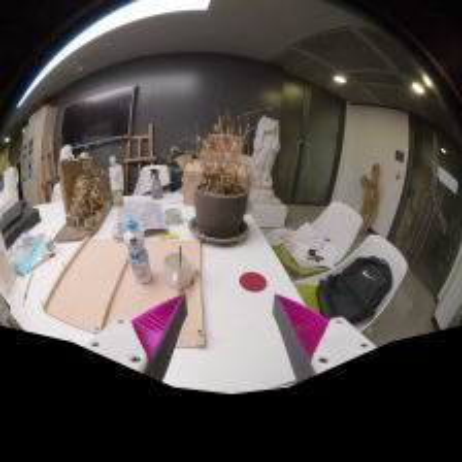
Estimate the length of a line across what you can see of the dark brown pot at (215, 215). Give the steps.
Real span ≈ 18.3 cm
Edges: (197, 211), (242, 215)
Span in pixels = √((242 − 197)² + (215 − 211)²) = 45 px
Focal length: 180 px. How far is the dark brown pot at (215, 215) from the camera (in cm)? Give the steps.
Distance from the camera = focal length × real span ÷ span in pixels = 180 × 18.3 ÷ 45 = 73.2 cm
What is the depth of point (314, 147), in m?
3.093
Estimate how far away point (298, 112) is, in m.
2.665
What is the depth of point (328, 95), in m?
2.525
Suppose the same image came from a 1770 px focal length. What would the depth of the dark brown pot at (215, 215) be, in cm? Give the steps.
Distance from the camera = focal length × real span ÷ span in pixels = 1770 × 18.3 ÷ 45 = 719.8 cm
